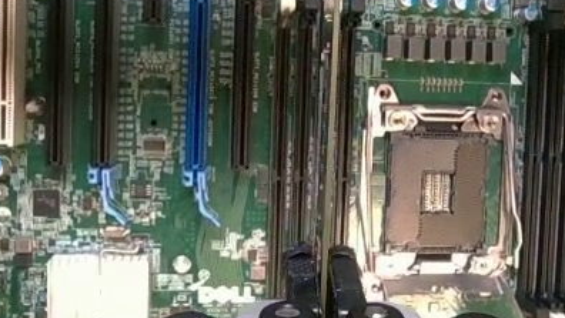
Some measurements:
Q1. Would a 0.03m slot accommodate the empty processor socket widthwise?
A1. No.

